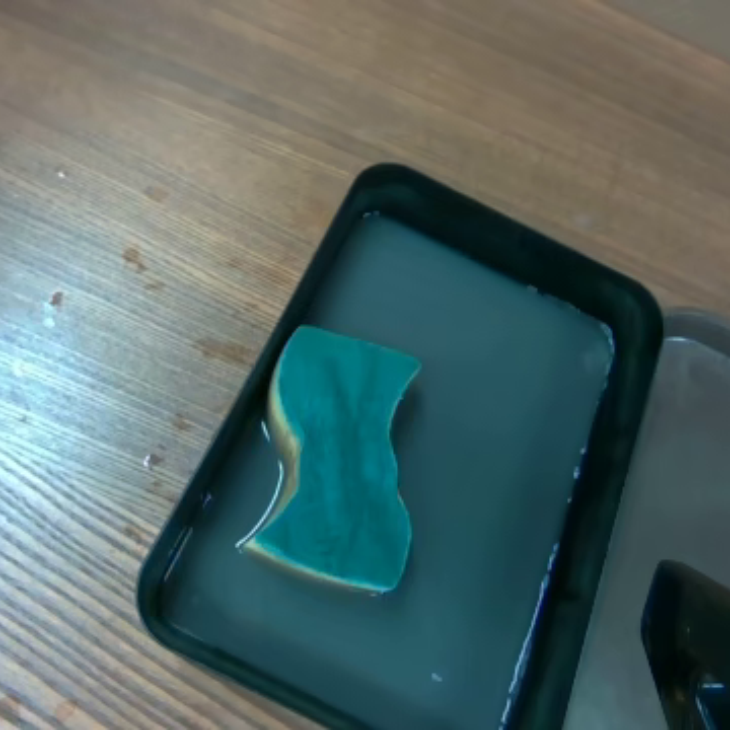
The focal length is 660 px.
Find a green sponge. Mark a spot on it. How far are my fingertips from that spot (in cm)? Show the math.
Where the fingertips would meet: at (310, 599), depth ≈ 9.5 cm
Green sponge: at (337, 461), depth ≈ 30.4 cm
Ahead = object depth - fingertip depth = 30.4 - 9.5 = 20.9 cm
Right of the fingertips ≈ 1.0 cm
Down from the fingertips ≈ 1.0 cm
Total distance = √(ahead² + right² + down²) = √(20.9² + 1.0² + 1.0²) = 20.9 cm
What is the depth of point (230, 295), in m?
0.361
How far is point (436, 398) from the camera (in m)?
0.356
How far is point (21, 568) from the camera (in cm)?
29.3
